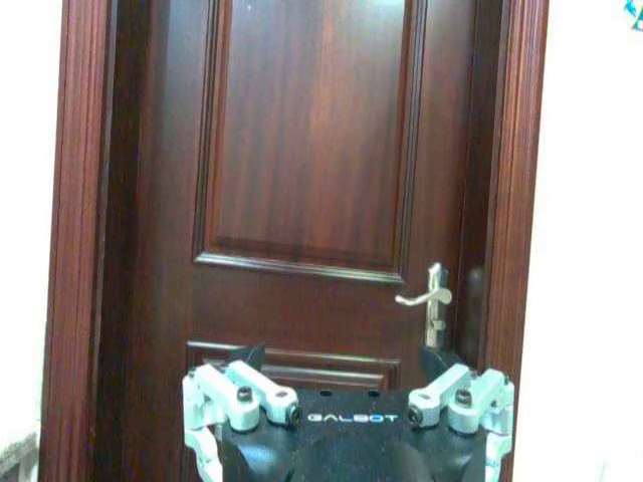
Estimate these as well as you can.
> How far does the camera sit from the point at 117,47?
57.1 centimeters
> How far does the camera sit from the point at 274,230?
68.3 centimeters
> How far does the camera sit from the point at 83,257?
55.1 centimeters
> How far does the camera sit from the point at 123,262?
62.1 centimeters
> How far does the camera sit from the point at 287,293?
68.1 centimeters
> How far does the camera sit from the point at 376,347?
69.6 centimeters
